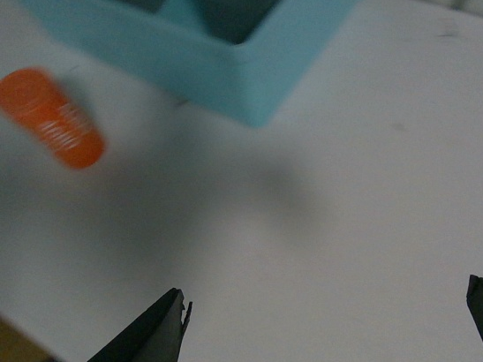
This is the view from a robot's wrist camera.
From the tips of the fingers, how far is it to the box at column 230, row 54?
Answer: 22.0 centimetres
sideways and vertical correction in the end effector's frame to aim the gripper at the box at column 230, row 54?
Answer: Left: 4.8 centimetres, up: 4.1 centimetres
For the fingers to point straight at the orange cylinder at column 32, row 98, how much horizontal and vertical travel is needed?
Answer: Left: 21.7 centimetres, up: 0.7 centimetres
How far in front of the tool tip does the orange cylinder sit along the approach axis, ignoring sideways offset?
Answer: 22.1 centimetres
